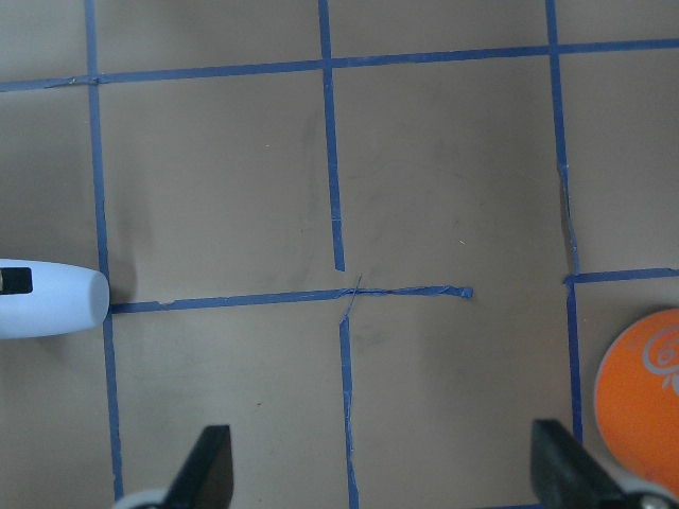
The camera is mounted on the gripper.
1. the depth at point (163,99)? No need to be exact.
51 centimeters
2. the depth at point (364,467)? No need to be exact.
52 centimeters
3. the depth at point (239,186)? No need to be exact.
51 centimeters
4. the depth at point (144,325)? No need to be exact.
51 centimeters
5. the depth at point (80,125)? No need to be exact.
51 centimeters
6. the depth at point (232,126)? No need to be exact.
51 centimeters
